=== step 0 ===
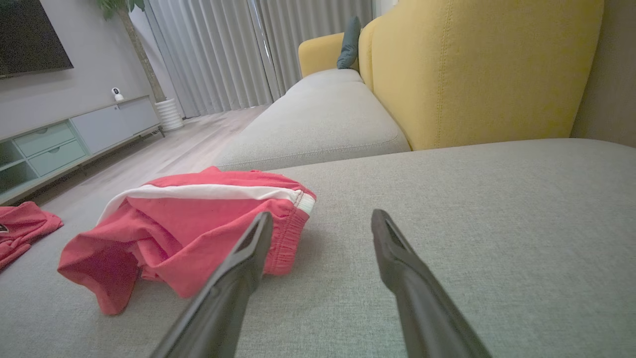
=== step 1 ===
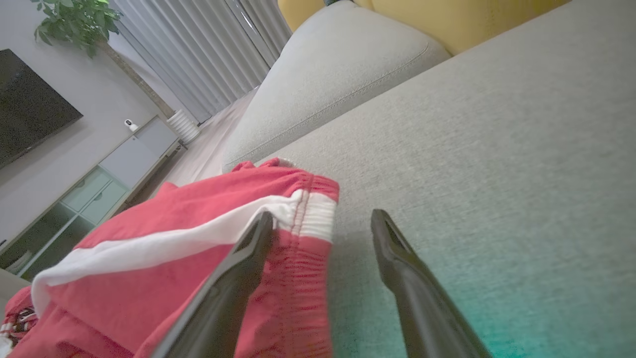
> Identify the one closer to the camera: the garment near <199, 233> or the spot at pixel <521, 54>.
the garment near <199, 233>
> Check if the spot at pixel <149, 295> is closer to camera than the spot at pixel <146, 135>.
yep
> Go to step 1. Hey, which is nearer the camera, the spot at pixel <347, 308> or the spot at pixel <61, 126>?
the spot at pixel <347, 308>
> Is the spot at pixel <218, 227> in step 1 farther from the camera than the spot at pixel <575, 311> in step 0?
nope
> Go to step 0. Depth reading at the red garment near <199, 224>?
about 203 mm
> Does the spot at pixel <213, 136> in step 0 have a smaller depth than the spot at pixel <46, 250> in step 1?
nope
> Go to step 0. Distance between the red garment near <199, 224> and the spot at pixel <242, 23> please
about 3885 mm
